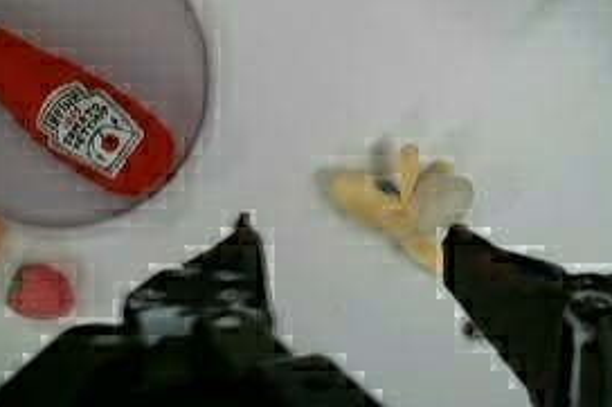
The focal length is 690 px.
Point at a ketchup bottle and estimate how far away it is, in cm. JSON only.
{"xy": [55, 111], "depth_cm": 52.8}
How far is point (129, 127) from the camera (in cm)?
53.8
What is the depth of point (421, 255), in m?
0.59
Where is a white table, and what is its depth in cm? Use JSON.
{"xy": [363, 12], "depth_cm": 59.9}
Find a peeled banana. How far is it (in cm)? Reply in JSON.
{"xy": [401, 196], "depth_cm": 58.0}
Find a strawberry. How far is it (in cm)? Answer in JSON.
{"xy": [39, 291], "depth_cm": 55.7}
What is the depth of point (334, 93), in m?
0.60
